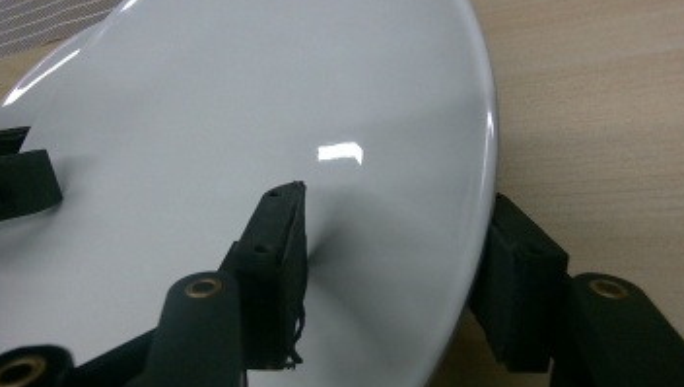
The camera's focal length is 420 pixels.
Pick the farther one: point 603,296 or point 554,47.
Point 554,47
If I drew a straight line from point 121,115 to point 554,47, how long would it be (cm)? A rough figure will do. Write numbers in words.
Eighteen centimetres
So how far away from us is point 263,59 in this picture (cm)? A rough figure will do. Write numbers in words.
Sixteen centimetres
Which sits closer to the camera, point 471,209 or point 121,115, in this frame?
Point 471,209
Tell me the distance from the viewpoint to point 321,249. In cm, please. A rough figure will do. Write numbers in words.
Ten centimetres
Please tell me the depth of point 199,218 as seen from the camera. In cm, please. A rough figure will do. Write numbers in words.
Sixteen centimetres
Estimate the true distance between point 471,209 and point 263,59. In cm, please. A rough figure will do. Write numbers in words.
Eleven centimetres
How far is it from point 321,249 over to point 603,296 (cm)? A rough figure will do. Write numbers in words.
Six centimetres
